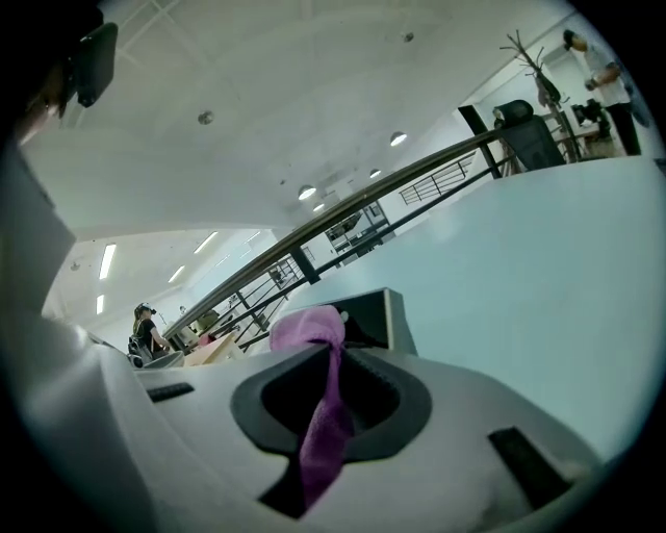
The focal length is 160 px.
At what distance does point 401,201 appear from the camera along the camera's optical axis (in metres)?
7.18

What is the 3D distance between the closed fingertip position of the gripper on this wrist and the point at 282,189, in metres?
5.41

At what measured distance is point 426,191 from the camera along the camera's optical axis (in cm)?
548.0

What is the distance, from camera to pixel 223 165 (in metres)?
2.50

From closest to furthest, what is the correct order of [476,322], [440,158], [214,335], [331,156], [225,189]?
[476,322], [440,158], [214,335], [225,189], [331,156]

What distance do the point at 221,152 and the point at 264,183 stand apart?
1.71 meters

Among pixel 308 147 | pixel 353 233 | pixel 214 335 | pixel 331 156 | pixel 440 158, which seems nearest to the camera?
pixel 440 158

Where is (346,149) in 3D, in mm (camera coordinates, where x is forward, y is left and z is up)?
(4246, -372, 3578)

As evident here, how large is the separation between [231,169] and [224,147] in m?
0.64

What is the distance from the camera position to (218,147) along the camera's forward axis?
2054 mm

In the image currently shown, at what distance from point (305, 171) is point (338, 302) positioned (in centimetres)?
528.1

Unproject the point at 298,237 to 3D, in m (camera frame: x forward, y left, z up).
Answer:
(0.765, 0.179, 0.131)

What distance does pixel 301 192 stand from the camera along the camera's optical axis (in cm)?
394.1

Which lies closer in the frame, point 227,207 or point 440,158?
point 440,158

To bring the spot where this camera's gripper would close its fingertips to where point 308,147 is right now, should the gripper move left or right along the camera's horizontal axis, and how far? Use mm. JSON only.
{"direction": "left", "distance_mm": 667}

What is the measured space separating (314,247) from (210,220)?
5644 mm

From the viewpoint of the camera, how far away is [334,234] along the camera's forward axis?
26.580ft

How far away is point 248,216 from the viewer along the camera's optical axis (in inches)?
138.35

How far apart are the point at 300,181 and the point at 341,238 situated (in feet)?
12.91

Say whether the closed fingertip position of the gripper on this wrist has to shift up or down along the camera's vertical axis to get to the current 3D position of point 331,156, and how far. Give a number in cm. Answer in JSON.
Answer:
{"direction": "up", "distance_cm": 340.5}

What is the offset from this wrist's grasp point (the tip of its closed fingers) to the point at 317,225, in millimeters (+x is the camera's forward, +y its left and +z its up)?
(645, 72, 243)

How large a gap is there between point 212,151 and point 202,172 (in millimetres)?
432

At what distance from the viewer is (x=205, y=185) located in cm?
217.0

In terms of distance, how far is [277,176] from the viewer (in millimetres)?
3946

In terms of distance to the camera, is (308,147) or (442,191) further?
(442,191)

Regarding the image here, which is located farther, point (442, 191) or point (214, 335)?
point (442, 191)

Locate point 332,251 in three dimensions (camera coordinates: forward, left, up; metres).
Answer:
(7.943, 0.081, 0.649)
